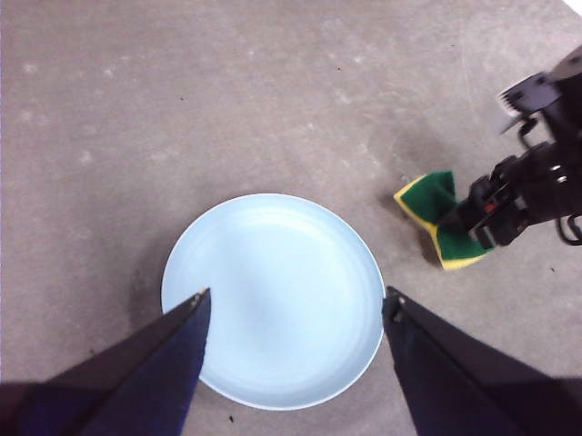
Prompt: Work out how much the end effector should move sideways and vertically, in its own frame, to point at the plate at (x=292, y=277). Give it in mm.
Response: Left by 5 mm, then down by 122 mm

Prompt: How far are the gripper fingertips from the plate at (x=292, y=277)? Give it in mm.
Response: About 269 mm

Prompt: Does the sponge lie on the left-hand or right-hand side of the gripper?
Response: Right

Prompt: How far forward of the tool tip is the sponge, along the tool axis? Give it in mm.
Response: About 315 mm

